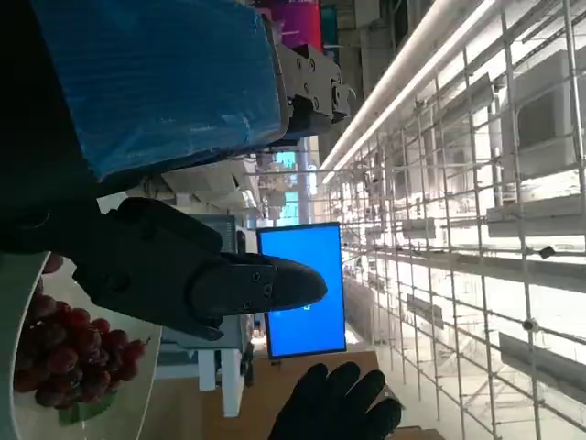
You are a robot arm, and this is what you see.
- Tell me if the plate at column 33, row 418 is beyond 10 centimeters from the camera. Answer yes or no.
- yes
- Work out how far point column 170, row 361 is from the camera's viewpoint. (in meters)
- 1.358 meters or so.
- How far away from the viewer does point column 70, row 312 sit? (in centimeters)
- The camera is 26.2 centimeters from point column 70, row 312.
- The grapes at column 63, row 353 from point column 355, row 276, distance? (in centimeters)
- The distance is about 620.6 centimeters.
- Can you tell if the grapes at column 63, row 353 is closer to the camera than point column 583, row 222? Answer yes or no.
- yes
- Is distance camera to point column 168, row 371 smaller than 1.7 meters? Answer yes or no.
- yes
